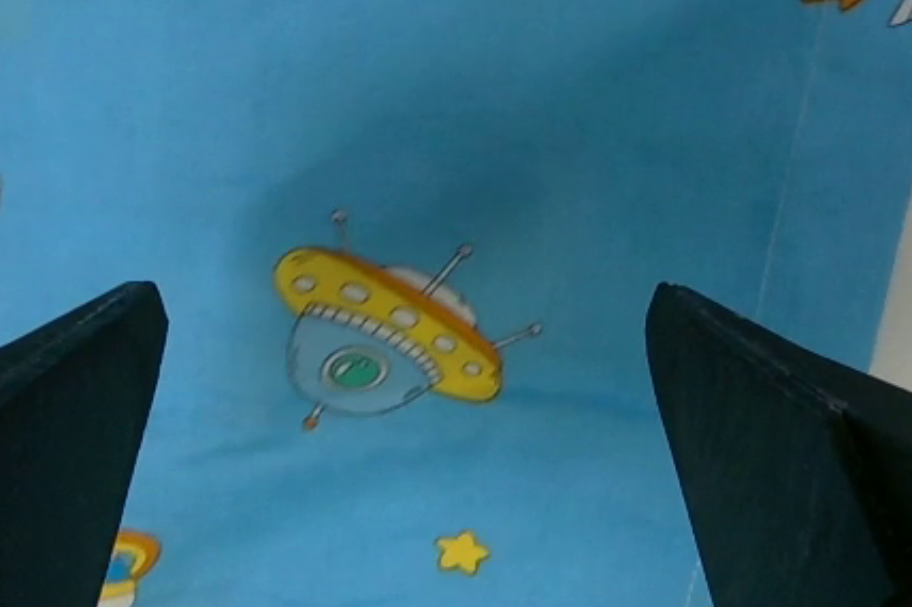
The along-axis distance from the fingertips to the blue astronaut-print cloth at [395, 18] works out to 5 centimeters.
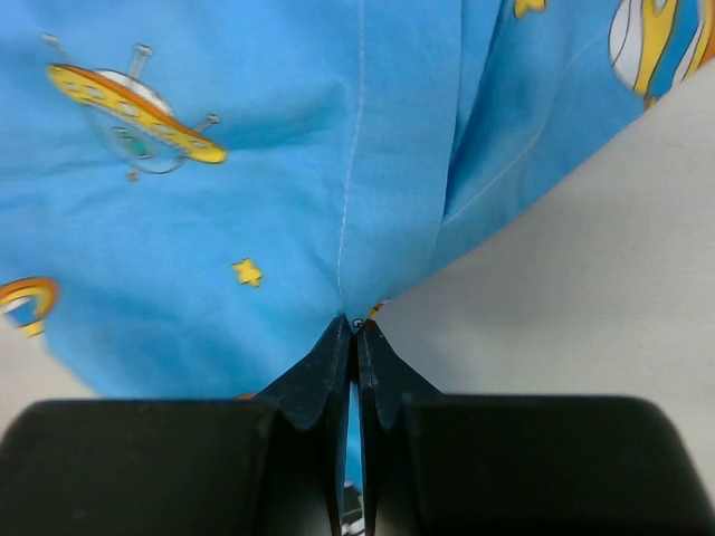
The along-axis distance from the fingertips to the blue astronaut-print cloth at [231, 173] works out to 5 centimeters.
